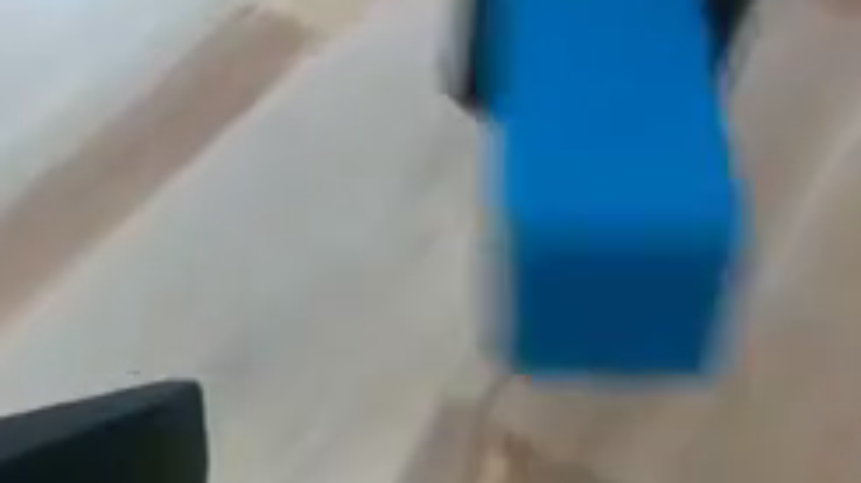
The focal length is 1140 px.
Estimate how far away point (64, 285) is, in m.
0.252
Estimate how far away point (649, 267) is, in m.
0.132
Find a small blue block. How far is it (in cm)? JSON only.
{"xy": [617, 183], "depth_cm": 13.1}
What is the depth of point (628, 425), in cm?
22.3
